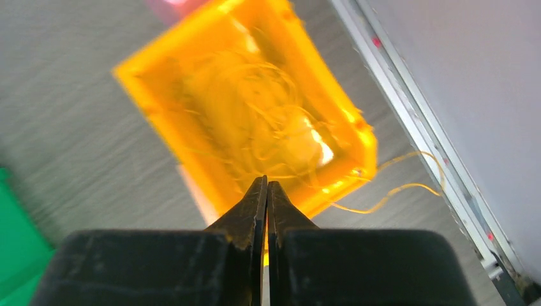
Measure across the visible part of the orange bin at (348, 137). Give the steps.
Real span ≈ 17.4 cm
Opposite edges: (187, 16), (318, 213)
Apparent span = √((318 − 187)² + (213 − 16)²) = 237 px
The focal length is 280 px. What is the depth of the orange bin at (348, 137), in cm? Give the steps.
Distance from the camera = focal length × real span ÷ apparent span = 280 × 17.4 ÷ 237 = 20.6 cm
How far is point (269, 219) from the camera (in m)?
0.091
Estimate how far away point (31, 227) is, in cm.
26.1
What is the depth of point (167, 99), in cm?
21.8
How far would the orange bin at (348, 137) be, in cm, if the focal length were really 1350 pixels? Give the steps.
Distance from the camera = focal length × real span ÷ apparent span = 1350 × 17.4 ÷ 237 = 99.1 cm
